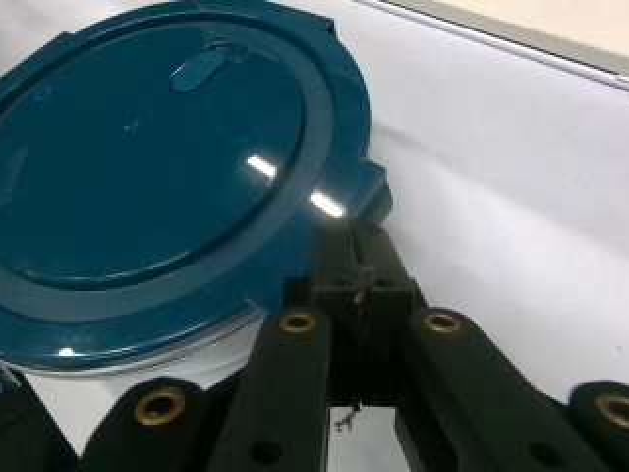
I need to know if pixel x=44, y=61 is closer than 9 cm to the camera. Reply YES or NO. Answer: NO
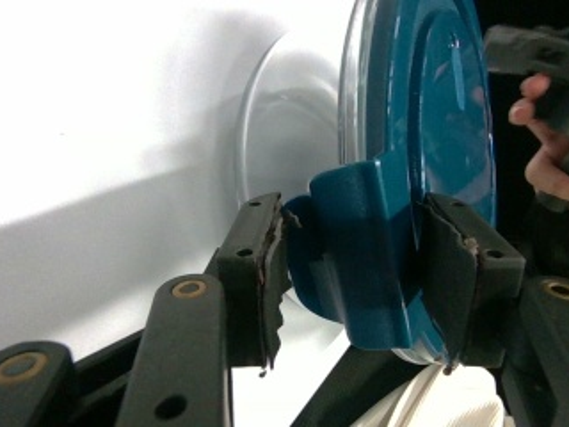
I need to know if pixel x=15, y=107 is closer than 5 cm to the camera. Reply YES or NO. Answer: NO
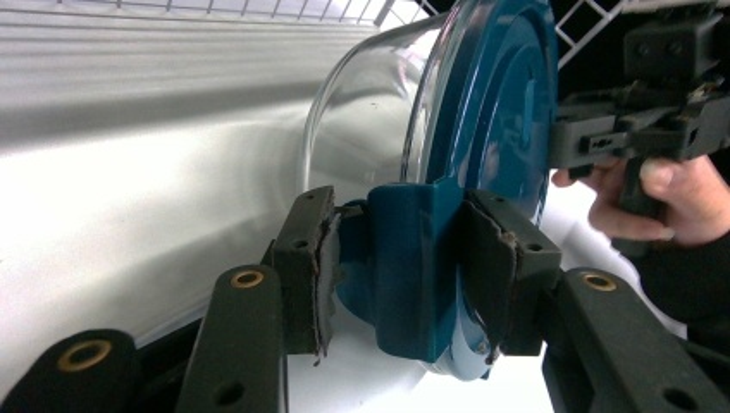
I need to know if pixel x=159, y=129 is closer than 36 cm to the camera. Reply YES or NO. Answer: YES
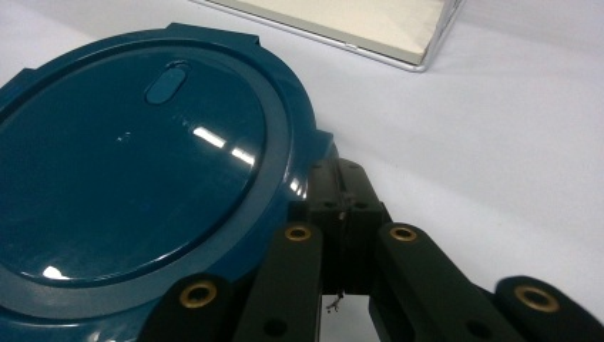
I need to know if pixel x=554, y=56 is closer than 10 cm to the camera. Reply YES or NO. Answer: NO
